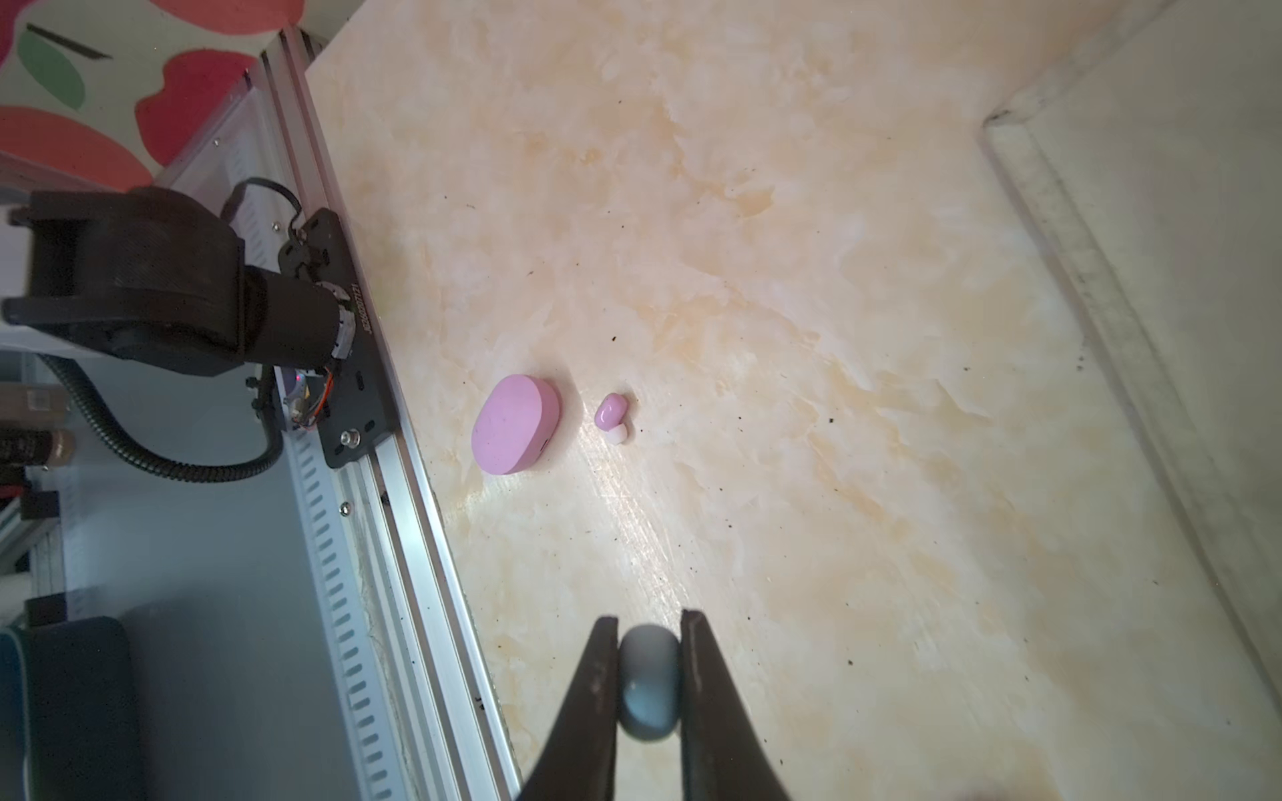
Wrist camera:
Can I get the width of the lilac case?
[a] 9 cm
[b] 4 cm

b

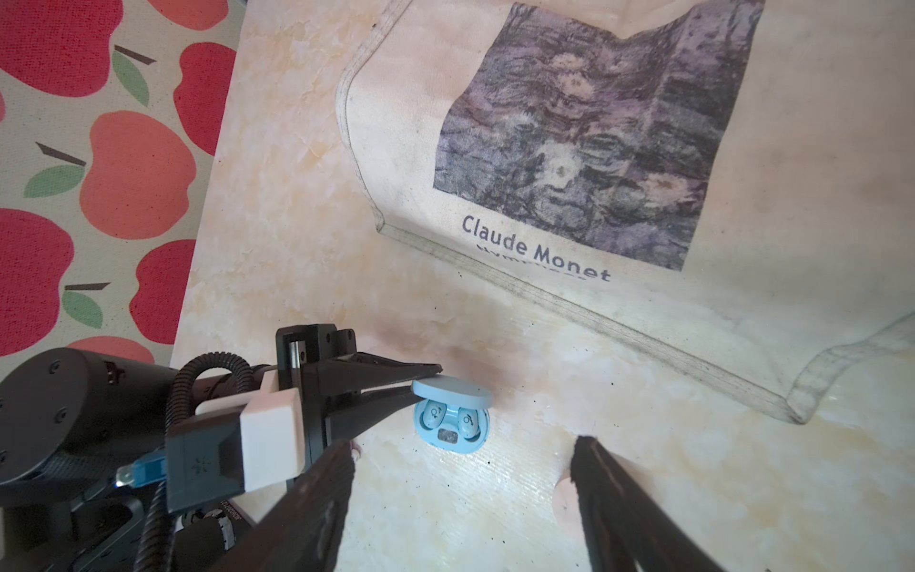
Can I get the width of the light blue oval case?
[a] 23 cm
[b] 5 cm
[c] 2 cm
[d] 11 cm

b

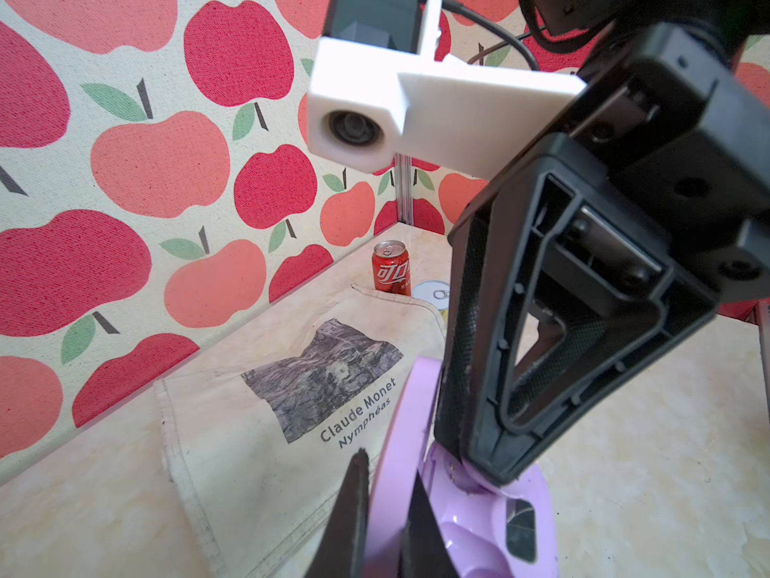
Can I get the width of the red can?
[a] 9 cm
[b] 6 cm

b

